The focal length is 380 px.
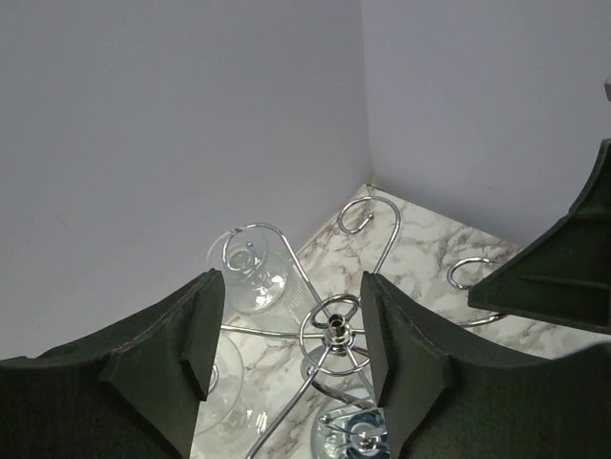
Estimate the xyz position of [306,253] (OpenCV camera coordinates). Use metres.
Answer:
(-0.003, 0.039, 0.742)

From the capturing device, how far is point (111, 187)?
432mm

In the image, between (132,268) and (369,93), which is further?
(369,93)

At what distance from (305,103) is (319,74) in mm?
52

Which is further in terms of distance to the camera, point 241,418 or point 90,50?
point 241,418

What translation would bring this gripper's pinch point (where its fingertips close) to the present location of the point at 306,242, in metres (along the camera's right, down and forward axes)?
(0.003, -0.002, 0.615)

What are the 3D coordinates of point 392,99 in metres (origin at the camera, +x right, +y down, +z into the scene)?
(0.157, -0.250, 0.694)

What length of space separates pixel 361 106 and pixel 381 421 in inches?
21.68

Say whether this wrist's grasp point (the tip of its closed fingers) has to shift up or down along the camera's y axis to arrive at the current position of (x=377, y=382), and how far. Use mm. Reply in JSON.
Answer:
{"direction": "down", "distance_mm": 27}

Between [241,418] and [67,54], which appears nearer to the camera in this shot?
[67,54]

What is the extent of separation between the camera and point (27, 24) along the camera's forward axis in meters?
0.32

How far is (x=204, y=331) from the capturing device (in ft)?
0.39

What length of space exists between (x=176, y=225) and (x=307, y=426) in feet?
1.11

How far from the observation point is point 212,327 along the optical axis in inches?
5.05

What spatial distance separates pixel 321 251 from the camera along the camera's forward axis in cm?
73.9

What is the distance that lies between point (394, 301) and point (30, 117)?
0.40 meters

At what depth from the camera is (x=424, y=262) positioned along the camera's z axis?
0.68m

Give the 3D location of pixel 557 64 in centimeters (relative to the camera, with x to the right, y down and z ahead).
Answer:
(32.6, -22.2, 48.5)

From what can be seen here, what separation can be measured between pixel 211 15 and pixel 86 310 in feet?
1.29

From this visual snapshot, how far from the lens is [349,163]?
2.555ft

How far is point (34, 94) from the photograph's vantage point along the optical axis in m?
0.34

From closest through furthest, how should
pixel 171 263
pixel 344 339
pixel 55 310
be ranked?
1. pixel 344 339
2. pixel 55 310
3. pixel 171 263

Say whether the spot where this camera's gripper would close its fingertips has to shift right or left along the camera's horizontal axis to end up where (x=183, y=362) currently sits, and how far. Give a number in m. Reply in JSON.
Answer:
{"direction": "left", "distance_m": 0.027}

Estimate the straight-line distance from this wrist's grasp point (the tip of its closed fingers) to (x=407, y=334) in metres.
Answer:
0.07

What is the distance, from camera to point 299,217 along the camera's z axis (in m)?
0.72

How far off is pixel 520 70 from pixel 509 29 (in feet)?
0.19

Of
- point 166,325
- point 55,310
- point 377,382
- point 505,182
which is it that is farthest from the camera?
point 505,182
